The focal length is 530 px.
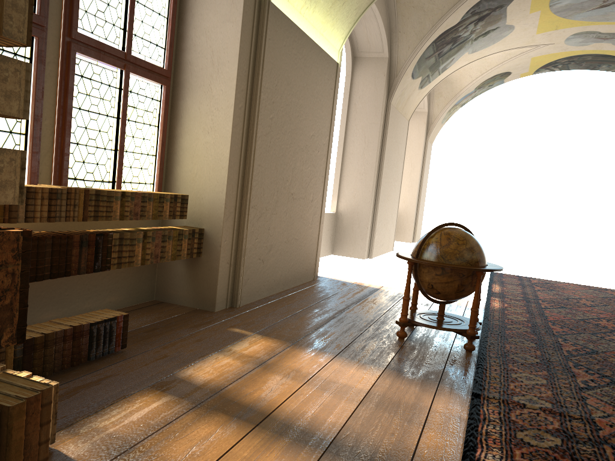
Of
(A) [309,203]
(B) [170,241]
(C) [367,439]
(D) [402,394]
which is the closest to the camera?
(C) [367,439]

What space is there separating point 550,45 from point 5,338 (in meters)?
19.3

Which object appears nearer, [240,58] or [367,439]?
[367,439]

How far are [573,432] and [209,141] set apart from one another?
491 cm

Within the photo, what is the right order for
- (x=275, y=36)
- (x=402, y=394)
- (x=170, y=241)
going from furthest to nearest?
(x=275, y=36) → (x=170, y=241) → (x=402, y=394)

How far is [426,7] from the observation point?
12.7 metres

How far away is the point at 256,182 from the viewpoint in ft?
23.4

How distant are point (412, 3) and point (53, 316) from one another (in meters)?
10.9

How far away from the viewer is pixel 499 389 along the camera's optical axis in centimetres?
487

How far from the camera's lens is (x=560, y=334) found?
24.4 ft

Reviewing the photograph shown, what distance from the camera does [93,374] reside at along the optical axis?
4.24 m

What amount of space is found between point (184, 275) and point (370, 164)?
8.16 metres

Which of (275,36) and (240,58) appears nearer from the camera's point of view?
(240,58)

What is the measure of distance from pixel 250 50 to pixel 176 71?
38.4 inches

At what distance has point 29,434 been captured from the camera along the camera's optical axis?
2.43 meters

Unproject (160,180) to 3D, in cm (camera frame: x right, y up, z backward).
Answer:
(-184, 75, -666)

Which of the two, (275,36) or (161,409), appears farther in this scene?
(275,36)

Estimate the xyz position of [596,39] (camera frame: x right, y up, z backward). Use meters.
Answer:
(9.35, 6.53, -17.26)

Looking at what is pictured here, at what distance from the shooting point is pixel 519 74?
21.0 meters

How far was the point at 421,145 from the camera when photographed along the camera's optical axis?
2114 cm

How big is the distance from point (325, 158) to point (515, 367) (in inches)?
209

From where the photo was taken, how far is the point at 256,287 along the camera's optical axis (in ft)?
24.9

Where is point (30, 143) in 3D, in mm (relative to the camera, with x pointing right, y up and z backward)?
(-2490, 877, -4794)
